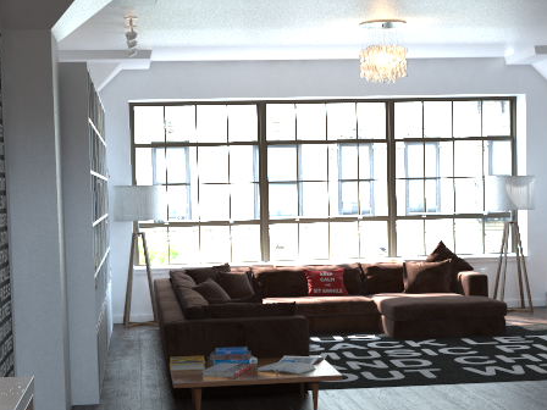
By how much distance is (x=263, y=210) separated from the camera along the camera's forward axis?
42.5ft

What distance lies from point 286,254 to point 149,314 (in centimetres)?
182

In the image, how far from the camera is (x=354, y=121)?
13.2 m

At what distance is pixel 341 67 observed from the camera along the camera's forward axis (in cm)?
1275

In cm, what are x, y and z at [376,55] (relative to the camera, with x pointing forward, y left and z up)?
(988, -93, 135)

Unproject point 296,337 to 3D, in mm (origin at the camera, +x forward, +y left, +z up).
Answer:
(7857, -165, -967)

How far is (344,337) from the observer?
35.2 feet

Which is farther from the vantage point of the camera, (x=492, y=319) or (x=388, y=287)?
(x=388, y=287)

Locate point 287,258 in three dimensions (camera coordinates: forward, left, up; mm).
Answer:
(13077, -170, -645)

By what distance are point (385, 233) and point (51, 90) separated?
6957 millimetres

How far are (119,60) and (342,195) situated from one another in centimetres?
325

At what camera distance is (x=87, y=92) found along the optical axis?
24.9ft

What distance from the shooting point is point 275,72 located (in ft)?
41.5

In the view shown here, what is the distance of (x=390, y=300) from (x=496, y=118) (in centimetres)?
359

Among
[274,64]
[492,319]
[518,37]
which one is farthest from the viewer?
[274,64]

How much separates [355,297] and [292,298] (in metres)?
0.67

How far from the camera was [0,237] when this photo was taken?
629 centimetres

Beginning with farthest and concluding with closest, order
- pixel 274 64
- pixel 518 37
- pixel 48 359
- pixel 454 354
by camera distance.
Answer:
1. pixel 274 64
2. pixel 518 37
3. pixel 454 354
4. pixel 48 359

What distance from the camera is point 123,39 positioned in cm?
1066

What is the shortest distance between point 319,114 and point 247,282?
8.82 feet

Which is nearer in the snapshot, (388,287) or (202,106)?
(388,287)

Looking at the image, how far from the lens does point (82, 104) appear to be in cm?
760
